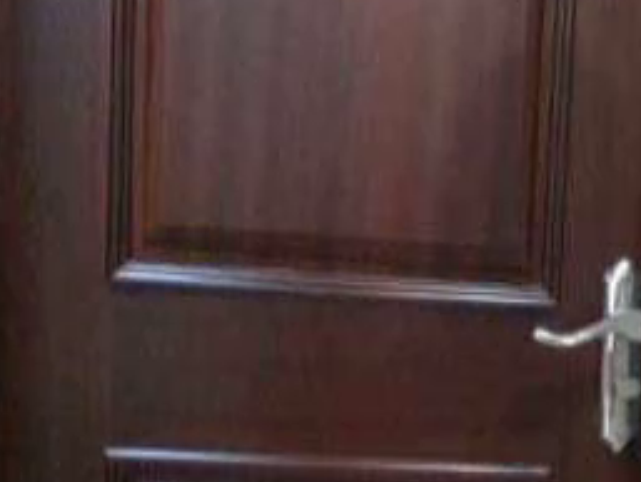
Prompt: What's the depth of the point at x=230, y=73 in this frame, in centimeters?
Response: 89.8 cm

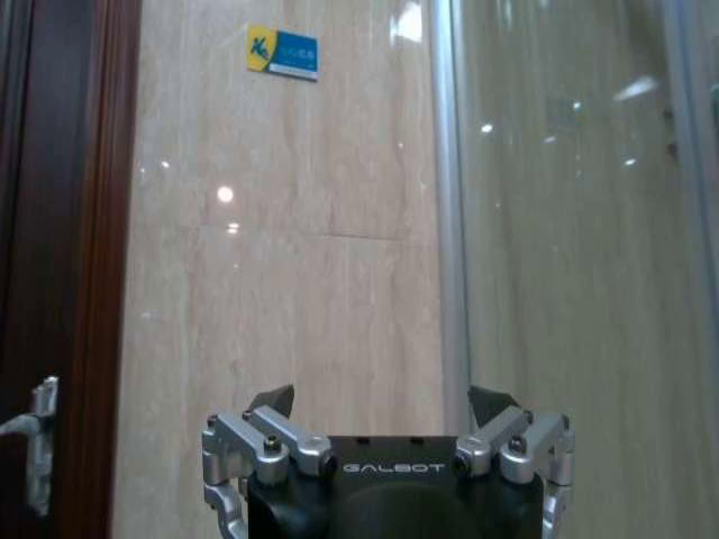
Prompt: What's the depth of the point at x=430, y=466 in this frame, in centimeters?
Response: 14.0 cm

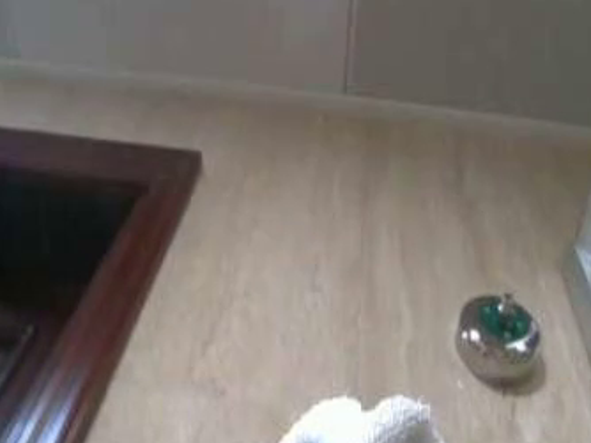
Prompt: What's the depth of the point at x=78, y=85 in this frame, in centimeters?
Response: 108.3 cm

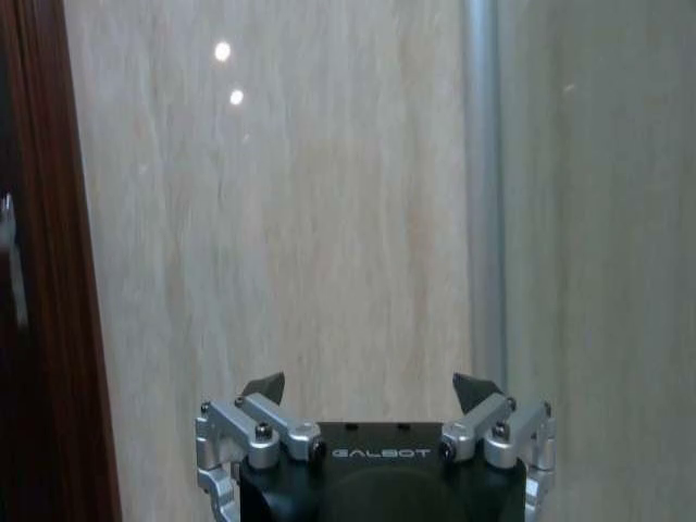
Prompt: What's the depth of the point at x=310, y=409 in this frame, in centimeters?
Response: 47.8 cm

